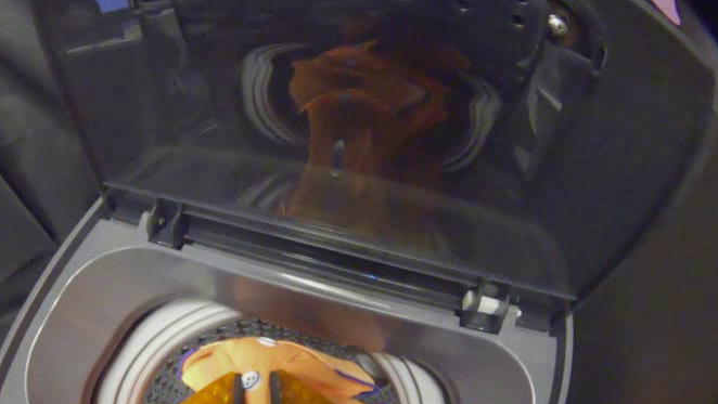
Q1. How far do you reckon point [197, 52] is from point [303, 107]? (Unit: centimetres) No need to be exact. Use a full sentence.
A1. Going straight from point [197, 52] to point [303, 107] covers 6 cm.

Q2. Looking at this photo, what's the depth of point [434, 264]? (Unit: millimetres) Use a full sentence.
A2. Measured from the camera, point [434, 264] is 193 mm away.

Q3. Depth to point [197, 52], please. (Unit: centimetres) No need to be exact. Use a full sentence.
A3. Point [197, 52] appears at a camera distance of 13 cm.

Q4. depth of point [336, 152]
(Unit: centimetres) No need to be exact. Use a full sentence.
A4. Along the camera's viewing axis, point [336, 152] is 17 cm out.

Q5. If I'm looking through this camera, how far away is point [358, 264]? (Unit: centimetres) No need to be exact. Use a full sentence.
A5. Point [358, 264] is at a depth of 19 cm.

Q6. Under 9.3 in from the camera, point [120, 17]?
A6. Yes.

